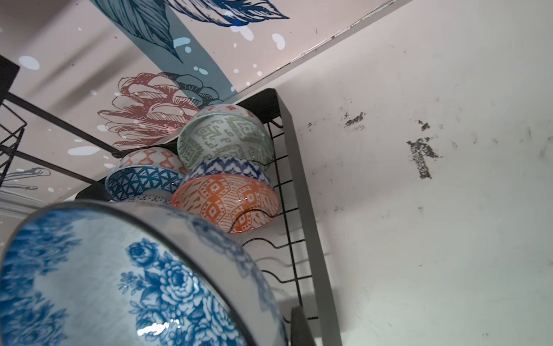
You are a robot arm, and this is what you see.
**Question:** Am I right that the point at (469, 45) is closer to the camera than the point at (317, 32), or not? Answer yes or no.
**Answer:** Yes

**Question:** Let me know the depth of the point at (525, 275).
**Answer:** 19cm

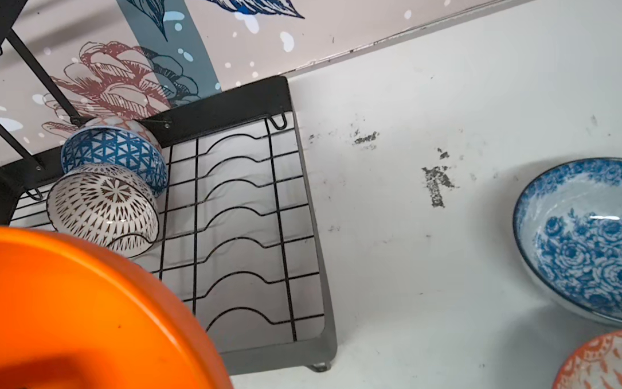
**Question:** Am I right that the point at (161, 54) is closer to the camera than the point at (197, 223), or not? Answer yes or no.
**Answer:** No

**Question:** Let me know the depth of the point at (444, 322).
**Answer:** 33cm

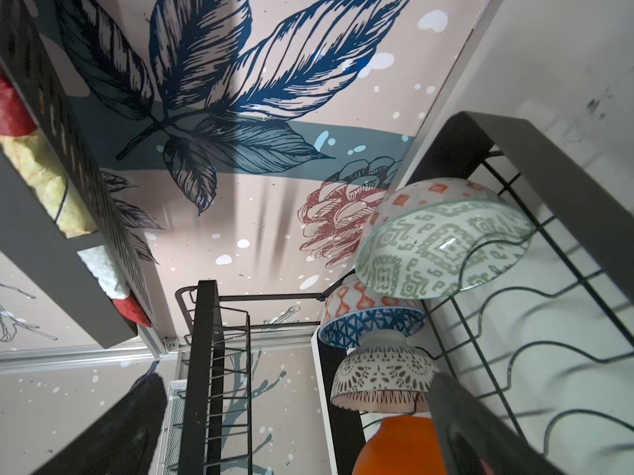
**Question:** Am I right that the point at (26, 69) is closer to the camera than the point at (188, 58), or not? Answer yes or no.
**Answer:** Yes

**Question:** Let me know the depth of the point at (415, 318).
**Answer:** 27cm

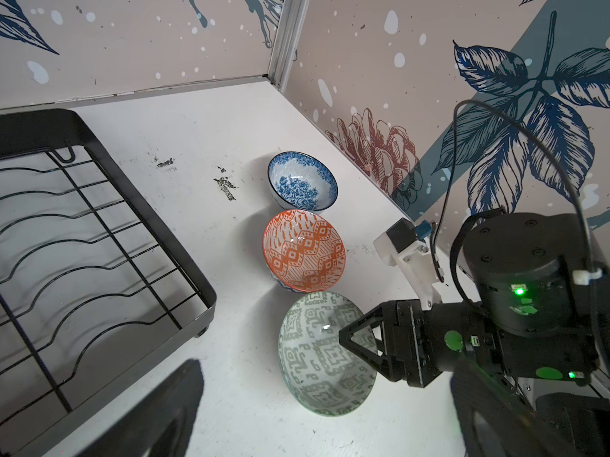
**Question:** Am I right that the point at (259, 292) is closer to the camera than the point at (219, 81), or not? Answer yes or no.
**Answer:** Yes

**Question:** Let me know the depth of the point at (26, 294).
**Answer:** 25cm

